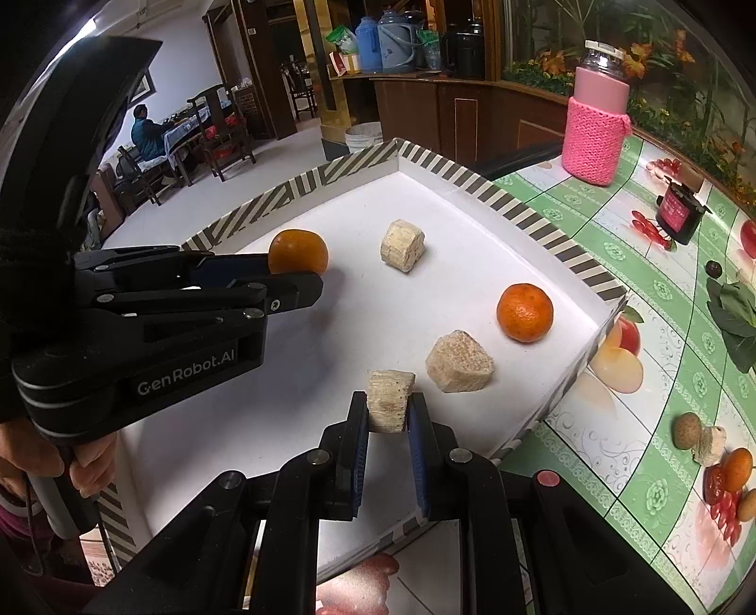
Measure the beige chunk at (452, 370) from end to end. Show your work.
Real size ~ 2.9 cm
Endpoints: (437, 386), (479, 344)
Apparent size = sqrt((479 - 437)**2 + (386 - 344)**2) = 59 px
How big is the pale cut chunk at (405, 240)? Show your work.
Real size ~ 2.9 cm
Endpoints: (392, 266), (413, 225)
Apparent size = sqrt((413 - 392)**2 + (266 - 225)**2) = 46 px
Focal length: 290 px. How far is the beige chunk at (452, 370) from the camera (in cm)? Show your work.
Distance = focal length * real size / apparent size = 290 * 2.9 / 59 = 14.3 cm
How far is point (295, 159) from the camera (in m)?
2.25
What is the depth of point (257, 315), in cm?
8.5
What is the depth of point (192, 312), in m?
0.07
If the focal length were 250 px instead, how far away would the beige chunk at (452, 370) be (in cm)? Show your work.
Distance = focal length * real size / apparent size = 250 * 2.9 / 59 = 12.3 cm
